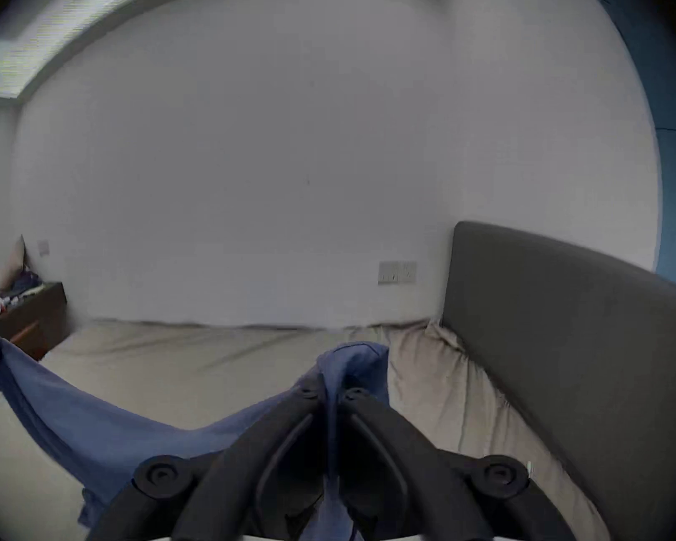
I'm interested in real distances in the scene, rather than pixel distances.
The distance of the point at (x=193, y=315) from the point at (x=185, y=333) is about 9 cm.
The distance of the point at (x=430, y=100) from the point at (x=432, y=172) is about 34 cm.
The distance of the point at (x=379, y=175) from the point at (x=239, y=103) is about 64 cm.
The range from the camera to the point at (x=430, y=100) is 82 cm.
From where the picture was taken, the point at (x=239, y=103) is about 75 cm away.
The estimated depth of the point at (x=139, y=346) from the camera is 75 cm.
